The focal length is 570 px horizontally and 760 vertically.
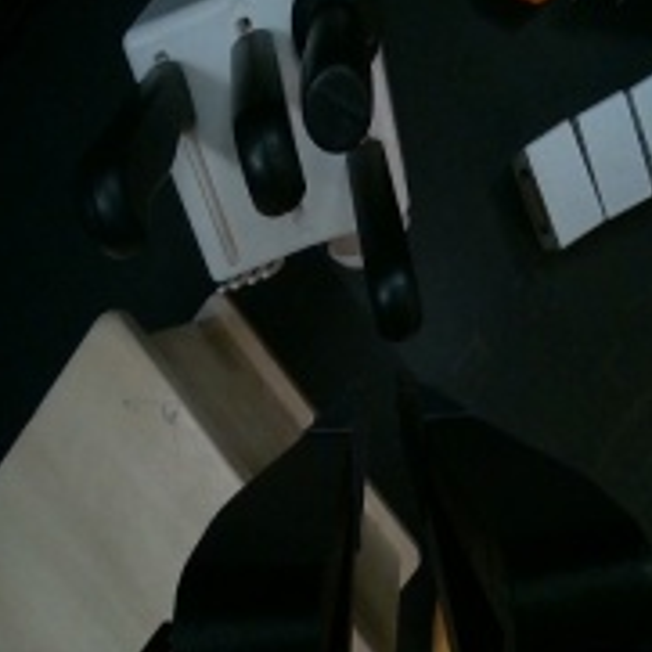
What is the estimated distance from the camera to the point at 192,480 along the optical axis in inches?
7.54

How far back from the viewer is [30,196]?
31.9cm

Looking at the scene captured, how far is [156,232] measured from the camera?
0.307m

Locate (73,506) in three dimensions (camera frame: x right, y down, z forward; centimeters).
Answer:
(-8.5, 4.6, 19.9)

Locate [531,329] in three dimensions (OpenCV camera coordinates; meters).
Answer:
(0.103, 0.001, 0.275)

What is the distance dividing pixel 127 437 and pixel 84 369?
0.022 m

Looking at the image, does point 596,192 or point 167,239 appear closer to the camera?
point 596,192

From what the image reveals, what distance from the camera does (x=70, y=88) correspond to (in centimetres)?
31.1

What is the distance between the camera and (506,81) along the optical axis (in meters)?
0.269

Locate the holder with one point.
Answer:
[243, 73]

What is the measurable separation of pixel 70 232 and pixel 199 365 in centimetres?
13.6

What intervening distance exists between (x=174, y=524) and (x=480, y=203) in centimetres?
17.9

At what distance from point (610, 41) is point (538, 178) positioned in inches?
2.90

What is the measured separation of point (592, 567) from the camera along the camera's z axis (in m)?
0.069

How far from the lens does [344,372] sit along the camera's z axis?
29.4 cm

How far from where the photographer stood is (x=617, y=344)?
267mm

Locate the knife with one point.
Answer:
[372,232]

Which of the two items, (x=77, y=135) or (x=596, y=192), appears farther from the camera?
(x=77, y=135)

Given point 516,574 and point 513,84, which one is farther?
point 513,84
